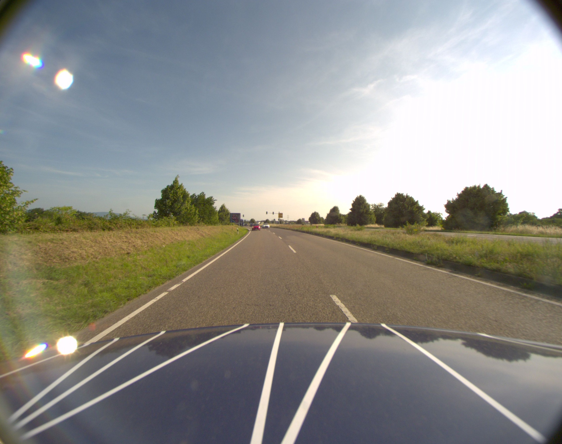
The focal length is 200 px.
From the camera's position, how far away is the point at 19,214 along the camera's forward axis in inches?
237

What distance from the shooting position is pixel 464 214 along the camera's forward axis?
26602 millimetres

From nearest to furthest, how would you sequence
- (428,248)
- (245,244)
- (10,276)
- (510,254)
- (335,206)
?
(10,276) → (510,254) → (428,248) → (245,244) → (335,206)

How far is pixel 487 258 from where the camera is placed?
598 cm

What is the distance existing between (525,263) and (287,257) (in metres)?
7.48

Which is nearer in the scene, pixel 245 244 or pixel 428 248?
pixel 428 248

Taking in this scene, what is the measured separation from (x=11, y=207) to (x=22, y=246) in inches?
88.3

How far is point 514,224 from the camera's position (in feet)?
81.1

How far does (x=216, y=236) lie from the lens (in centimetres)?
1728

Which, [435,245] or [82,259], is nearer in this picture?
[82,259]

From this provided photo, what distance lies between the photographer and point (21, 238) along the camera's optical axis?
6.17m

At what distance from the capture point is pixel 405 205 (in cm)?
4072

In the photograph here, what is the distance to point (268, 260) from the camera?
8857 millimetres

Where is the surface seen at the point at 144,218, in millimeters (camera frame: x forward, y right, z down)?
(12477, -8733, -383)

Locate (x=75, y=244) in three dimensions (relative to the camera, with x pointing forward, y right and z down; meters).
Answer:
(5.54, -5.80, 0.56)

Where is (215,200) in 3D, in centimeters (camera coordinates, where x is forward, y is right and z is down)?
(3051, -1028, -365)

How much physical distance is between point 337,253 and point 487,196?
28.5 metres

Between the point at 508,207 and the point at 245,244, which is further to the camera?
the point at 508,207

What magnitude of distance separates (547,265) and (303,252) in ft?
25.7

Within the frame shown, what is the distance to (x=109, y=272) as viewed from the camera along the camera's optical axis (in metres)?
5.29

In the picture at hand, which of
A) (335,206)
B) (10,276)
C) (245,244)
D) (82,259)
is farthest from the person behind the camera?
(335,206)

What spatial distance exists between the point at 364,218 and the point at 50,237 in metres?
58.7

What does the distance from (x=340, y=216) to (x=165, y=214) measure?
62.9 metres
